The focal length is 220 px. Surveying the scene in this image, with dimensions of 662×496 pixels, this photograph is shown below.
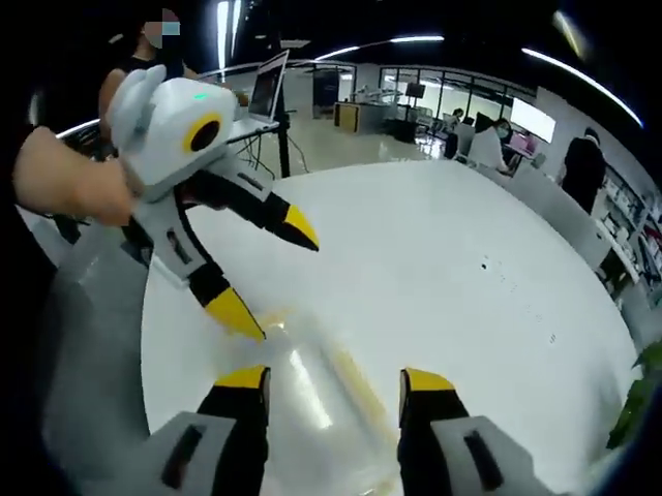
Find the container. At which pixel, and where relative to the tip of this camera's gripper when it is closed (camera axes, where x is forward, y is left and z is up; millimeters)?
(321, 378), offset (89, 24, -71)

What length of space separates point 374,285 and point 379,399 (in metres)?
0.162

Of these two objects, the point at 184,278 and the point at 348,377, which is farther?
the point at 348,377

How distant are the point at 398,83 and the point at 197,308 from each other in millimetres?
6192

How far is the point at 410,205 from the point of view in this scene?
48.8cm

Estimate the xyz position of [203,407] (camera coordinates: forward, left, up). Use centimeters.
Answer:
(5.8, 4.9, -5.5)

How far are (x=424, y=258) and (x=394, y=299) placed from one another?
111 mm

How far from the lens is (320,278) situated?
31.9cm

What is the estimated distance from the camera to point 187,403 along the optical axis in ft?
0.571

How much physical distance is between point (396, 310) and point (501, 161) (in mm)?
2220

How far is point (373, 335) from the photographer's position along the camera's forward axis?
10.09 inches

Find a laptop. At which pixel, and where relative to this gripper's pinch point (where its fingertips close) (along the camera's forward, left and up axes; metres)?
(267, 88), offset (0.372, 0.220, 0.619)

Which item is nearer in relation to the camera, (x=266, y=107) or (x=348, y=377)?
(x=348, y=377)

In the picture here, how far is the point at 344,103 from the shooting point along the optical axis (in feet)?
13.068

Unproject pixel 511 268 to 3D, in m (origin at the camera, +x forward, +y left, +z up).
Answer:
(0.346, -0.379, -0.008)

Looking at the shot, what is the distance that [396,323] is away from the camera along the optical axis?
26.7 centimetres

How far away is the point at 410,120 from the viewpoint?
4.015 metres

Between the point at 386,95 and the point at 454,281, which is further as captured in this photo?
the point at 386,95

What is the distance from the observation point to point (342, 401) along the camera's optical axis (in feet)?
0.649
